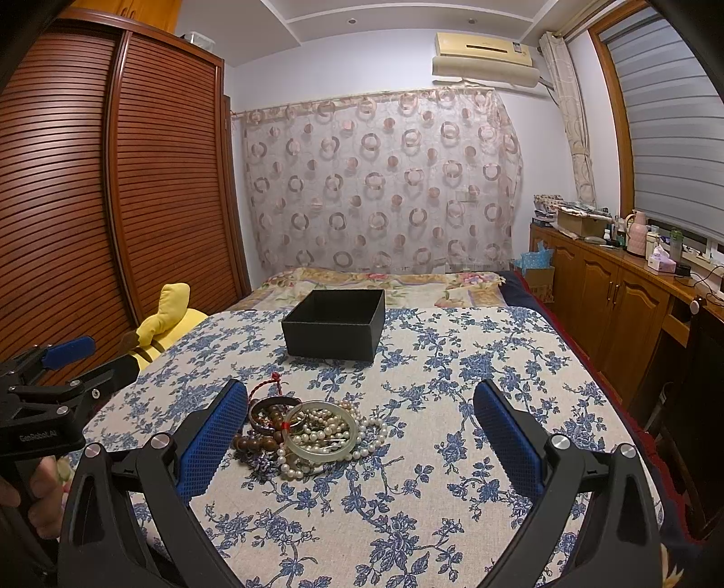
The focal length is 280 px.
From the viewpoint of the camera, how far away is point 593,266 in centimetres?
114.2

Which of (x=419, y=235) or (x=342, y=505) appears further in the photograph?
(x=419, y=235)

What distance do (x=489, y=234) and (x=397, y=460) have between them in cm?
218.1

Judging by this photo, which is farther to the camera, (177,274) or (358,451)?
(177,274)

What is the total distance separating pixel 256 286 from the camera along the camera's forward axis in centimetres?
251.1

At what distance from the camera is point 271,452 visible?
219 millimetres

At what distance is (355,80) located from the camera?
5.645ft

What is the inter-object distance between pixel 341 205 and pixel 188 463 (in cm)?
225.3

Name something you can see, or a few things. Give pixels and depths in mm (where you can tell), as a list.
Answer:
- black box (335,326): 360 mm
- pale green bangle (324,432)
- blue-flowered tabletop (453,407): 275 mm
- pearl strand (371,434)

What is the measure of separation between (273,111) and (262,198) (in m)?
0.801

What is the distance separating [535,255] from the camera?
1640 millimetres

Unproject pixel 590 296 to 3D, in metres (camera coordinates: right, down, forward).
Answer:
(1.299, -0.053, 1.177)

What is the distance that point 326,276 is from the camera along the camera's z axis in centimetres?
159.6

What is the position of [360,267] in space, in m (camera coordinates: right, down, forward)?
(-0.001, -0.321, 2.324)

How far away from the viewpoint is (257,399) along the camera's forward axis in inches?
11.56

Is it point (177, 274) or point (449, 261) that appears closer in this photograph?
point (177, 274)

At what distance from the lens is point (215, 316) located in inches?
22.17

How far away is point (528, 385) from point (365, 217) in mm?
2045
